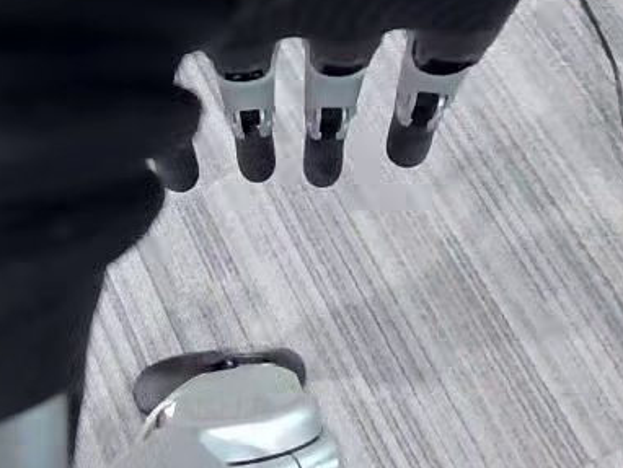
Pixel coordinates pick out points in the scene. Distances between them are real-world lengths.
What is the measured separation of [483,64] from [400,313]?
0.310m

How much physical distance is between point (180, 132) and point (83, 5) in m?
0.027

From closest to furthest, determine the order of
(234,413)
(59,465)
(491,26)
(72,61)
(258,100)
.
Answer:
1. (72,61)
2. (59,465)
3. (491,26)
4. (258,100)
5. (234,413)

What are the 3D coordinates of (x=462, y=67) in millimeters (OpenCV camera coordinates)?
(46, -51, 163)

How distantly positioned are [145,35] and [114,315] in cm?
60.1

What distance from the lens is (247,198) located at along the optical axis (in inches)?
24.26

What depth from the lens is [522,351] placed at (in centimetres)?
59.0

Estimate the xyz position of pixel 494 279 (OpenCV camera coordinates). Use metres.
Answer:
(0.199, 0.050, 0.599)

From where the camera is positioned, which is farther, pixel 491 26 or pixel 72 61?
pixel 491 26

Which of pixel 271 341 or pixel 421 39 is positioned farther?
pixel 271 341

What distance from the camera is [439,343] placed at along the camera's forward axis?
1.947 ft

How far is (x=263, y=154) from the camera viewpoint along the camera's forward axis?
225 mm

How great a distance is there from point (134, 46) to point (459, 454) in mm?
609

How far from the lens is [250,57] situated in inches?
5.50

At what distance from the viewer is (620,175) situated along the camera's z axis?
23.86 inches

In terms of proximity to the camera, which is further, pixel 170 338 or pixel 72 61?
pixel 170 338

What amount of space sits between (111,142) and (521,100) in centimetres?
63.8

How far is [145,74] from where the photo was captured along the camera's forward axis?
2.33 inches

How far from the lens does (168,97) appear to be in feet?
0.213

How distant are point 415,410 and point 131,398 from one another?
319 mm

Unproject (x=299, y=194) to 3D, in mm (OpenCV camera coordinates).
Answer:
(-15, -46, 616)

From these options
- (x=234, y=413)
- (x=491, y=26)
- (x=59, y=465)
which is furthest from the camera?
(x=234, y=413)

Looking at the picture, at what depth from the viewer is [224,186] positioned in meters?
0.622
